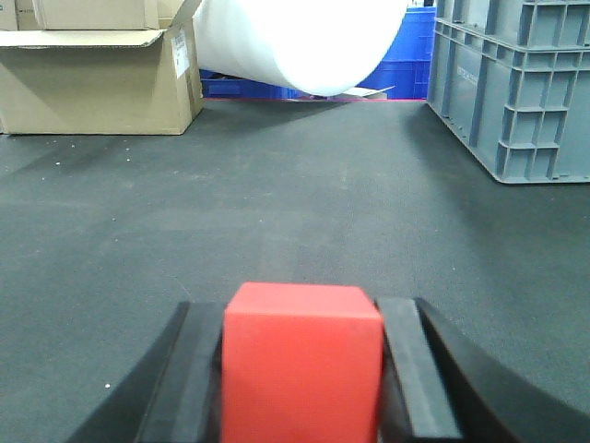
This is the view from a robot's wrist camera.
### Taking depth into account, what's the distance between the box near 100,77 and the point at 312,192? Answer in millimeters. If something is missing from the image, reply "unknown".
606

### Depth of the big white roll near 300,41 from the viewer? Answer in millimeters. If something is missing from the image, reply "unknown".
1100

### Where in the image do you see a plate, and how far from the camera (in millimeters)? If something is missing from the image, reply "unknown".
unknown

